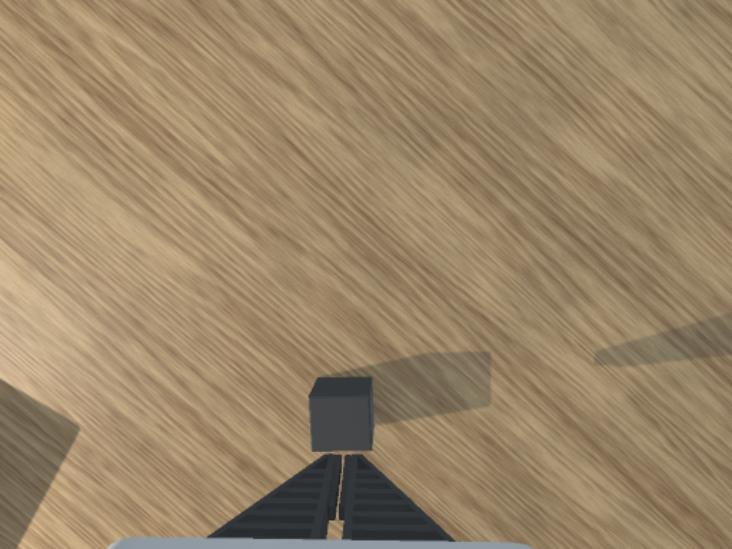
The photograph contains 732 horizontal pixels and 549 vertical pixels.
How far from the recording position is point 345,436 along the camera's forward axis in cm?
17.6

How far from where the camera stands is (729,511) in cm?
19.4

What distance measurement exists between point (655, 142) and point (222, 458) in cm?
22.7

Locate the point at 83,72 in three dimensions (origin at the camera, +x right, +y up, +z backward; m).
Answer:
(-0.118, 0.084, -0.187)

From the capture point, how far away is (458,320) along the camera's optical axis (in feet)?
0.62

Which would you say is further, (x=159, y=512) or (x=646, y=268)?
(x=159, y=512)

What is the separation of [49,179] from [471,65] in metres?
0.18

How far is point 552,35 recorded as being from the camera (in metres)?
0.17

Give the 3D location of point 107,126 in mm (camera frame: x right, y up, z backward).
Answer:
(-109, 62, -189)

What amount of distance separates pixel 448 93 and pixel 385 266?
7.4 centimetres

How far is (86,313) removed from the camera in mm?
200

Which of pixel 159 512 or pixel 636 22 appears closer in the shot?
pixel 636 22

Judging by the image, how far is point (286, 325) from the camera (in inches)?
7.68

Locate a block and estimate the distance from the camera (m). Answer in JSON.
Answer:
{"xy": [342, 415], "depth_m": 0.175}

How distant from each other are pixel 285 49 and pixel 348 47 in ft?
0.08

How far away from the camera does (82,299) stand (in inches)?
7.84

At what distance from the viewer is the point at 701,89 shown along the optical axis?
6.83 inches
